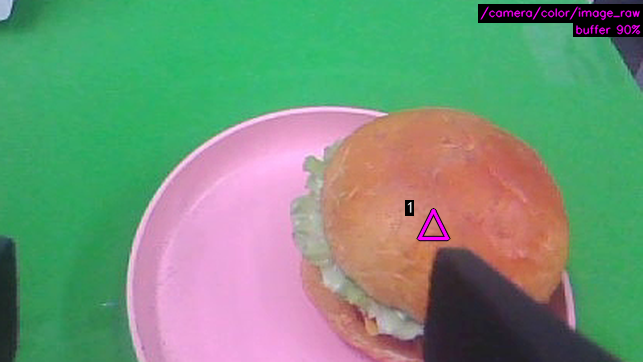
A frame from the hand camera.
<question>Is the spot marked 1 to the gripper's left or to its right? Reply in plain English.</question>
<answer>The lateral correction needed for the spot marked 1 is to the right.</answer>
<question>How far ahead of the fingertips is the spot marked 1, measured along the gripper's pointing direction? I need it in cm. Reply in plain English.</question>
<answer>The forward offset of the spot marked 1 from the gripper's fingertips along the gripper's pointing direction is 16.8 centimeters.</answer>
